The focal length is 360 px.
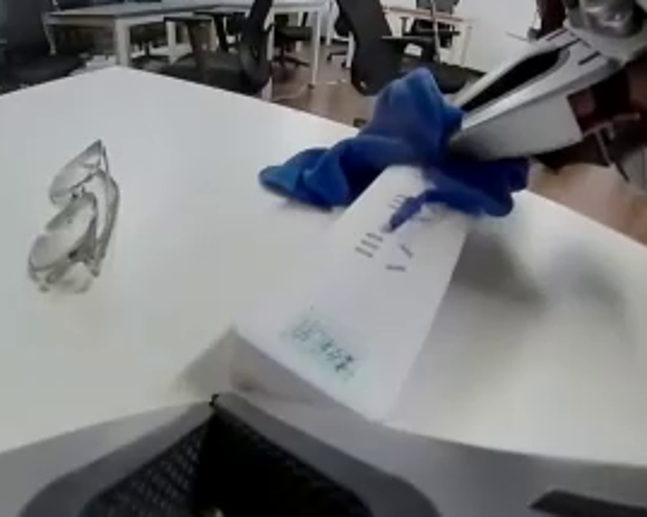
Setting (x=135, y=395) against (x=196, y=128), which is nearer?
(x=135, y=395)

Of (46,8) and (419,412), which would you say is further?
(46,8)

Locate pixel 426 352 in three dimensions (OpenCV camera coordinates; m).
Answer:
(0.046, 0.041, 0.163)

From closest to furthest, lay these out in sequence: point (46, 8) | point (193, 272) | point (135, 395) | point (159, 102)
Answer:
point (135, 395), point (193, 272), point (159, 102), point (46, 8)

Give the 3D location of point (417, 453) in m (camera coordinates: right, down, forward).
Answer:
(0.021, 0.041, 0.076)

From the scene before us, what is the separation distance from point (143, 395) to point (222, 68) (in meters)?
1.884

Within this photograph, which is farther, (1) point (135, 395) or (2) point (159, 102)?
(2) point (159, 102)

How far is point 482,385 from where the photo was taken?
15.4 centimetres

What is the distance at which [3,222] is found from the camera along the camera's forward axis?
166mm

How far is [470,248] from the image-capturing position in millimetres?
226

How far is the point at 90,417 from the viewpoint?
107 millimetres

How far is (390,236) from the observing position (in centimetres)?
16.3

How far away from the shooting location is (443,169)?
213mm

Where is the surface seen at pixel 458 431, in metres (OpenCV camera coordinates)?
(0.053, 0.065, 0.137)

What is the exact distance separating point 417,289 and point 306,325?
0.045 meters

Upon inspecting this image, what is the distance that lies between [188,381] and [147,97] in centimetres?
37.3

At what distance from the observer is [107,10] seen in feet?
5.399

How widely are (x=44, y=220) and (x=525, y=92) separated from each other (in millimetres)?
290

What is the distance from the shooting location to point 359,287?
0.145 metres

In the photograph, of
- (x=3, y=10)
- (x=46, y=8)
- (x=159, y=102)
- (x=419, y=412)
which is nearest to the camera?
(x=419, y=412)

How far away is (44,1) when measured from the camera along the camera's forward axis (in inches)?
68.22

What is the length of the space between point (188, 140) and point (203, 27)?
5.780 ft

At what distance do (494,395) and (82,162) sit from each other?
28.8 centimetres
